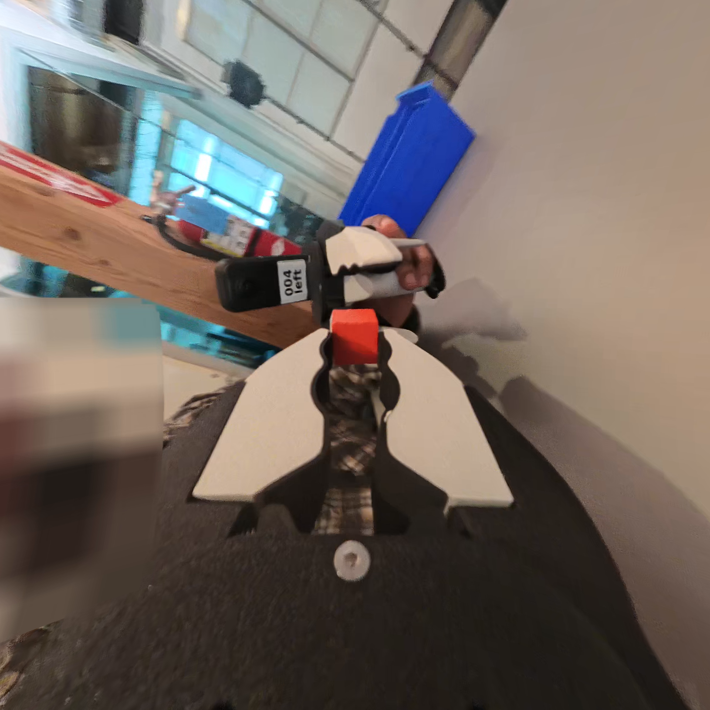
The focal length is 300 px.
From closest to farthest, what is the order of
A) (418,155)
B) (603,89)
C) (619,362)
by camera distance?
(619,362) < (603,89) < (418,155)

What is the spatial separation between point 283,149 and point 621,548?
506.9 centimetres

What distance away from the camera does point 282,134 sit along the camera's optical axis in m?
4.026

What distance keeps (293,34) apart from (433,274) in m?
5.240

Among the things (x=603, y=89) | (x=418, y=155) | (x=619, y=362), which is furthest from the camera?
(x=418, y=155)

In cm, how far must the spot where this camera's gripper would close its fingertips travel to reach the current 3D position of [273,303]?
15.5

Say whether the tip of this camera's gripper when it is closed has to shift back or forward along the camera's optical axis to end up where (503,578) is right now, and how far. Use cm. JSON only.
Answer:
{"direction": "back", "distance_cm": 9.6}

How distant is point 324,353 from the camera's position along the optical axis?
113 millimetres

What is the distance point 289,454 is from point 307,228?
4.740 meters

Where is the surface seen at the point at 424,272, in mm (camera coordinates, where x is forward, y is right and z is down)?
(238, 55, -66)

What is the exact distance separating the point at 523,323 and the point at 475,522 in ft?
0.805

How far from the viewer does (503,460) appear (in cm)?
7.1

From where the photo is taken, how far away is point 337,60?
3.840 metres

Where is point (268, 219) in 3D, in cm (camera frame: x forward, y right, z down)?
(454.7, -132.4, -207.4)

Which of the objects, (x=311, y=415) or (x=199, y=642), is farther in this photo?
(x=311, y=415)

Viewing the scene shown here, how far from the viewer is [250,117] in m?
3.882

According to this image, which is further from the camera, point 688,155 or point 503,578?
point 688,155

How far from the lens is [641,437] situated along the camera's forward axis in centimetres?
16.7

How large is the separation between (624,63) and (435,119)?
222 millimetres

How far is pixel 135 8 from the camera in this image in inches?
124.11

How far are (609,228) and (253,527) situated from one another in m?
0.296

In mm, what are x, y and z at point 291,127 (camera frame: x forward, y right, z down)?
(4053, -863, -3092)

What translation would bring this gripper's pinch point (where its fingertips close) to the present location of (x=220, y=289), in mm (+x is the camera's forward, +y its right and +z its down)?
(103, -111, -45)

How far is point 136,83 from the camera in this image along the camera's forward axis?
8.164ft

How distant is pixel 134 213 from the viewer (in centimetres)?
74.7

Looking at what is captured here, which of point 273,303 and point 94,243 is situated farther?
point 94,243

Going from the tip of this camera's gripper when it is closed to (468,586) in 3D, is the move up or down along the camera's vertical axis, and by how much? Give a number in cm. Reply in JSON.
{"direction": "down", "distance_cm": 4.5}
